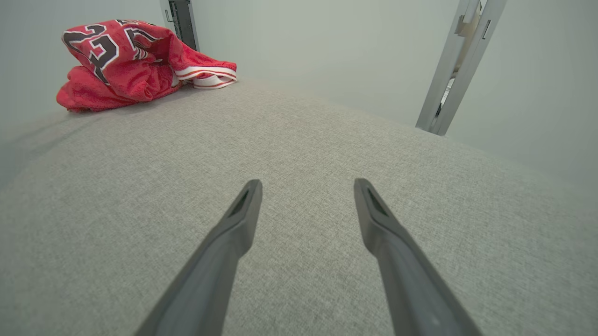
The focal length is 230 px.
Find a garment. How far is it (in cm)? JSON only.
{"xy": [138, 61], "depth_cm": 31.5}
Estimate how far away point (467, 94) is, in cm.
52.3
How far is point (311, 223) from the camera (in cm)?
17.4
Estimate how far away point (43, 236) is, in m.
0.171
